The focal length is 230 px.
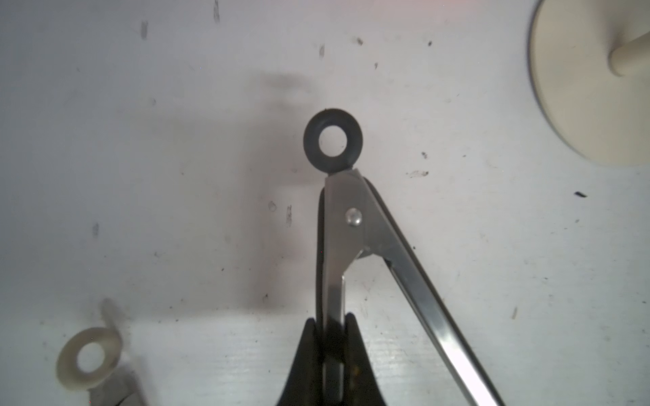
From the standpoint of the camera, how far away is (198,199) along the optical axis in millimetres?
125

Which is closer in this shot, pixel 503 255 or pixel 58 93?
pixel 58 93

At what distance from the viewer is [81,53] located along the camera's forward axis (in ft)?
0.395

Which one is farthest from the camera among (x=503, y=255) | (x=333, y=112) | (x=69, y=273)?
(x=503, y=255)

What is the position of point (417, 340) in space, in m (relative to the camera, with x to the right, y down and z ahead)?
(0.058, 0.081, 0.139)

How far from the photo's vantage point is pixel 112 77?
12.2 centimetres

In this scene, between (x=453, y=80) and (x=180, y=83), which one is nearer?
(x=180, y=83)

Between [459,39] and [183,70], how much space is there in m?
0.173

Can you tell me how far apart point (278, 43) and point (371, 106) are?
65mm

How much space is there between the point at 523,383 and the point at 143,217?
0.821 ft

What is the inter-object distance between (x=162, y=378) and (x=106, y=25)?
178mm

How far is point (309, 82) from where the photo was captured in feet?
0.449

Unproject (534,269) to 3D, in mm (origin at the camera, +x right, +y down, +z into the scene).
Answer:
(141, 45, 153)

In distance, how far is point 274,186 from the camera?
0.131 meters

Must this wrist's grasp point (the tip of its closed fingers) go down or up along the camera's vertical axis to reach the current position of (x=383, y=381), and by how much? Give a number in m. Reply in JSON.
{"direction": "down", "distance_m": 0.051}

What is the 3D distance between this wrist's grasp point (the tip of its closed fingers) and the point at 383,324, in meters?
0.058

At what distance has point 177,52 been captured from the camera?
0.127 metres

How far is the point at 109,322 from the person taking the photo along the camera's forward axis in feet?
0.383

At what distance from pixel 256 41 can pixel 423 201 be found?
0.135 m

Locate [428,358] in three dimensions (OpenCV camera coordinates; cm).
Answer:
(6.5, 9.2, 14.0)

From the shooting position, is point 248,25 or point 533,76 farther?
point 533,76

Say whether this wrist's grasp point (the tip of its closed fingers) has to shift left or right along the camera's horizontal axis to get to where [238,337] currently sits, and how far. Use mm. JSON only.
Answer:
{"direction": "left", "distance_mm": 46}

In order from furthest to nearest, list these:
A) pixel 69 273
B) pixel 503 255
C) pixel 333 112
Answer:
pixel 503 255 → pixel 69 273 → pixel 333 112

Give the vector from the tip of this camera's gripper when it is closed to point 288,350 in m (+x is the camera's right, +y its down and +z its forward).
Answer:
(-0.020, 0.029, 0.032)

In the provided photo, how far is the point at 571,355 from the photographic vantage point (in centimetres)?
15.4

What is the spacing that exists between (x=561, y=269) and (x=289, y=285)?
18.4cm

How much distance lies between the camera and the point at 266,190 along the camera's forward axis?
0.130 m
